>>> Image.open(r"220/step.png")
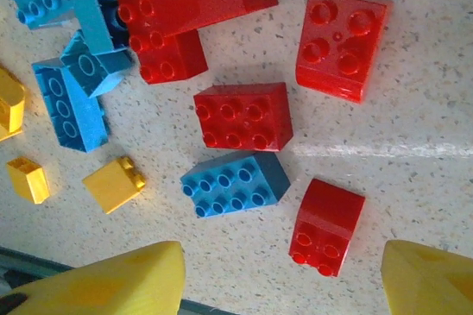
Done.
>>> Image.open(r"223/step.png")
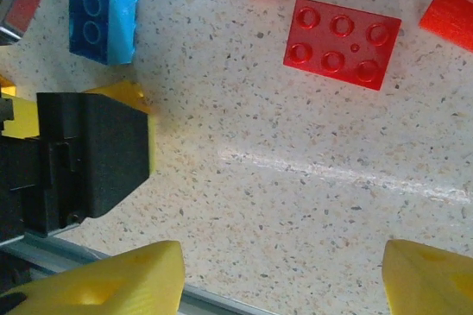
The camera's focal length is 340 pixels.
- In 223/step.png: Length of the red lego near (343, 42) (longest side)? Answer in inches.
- 1.9in.
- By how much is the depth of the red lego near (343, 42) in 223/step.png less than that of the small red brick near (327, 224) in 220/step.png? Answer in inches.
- 1.2in.
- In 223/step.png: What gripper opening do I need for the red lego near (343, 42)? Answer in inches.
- 1.2in.
